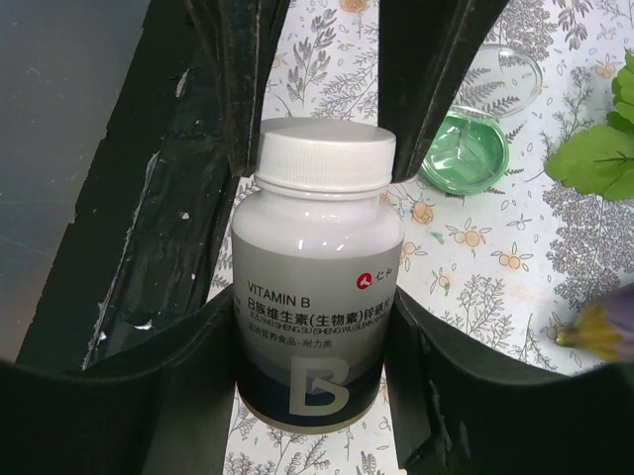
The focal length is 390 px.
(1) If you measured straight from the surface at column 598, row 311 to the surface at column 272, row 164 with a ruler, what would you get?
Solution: 0.262 m
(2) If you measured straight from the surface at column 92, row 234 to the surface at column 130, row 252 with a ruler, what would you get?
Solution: 0.037 m
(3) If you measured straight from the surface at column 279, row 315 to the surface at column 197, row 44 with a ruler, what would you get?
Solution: 0.355 m
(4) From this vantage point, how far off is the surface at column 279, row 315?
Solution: 0.101 m
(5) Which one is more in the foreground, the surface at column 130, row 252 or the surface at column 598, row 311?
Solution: the surface at column 598, row 311
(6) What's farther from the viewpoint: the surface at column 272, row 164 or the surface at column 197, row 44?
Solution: the surface at column 197, row 44
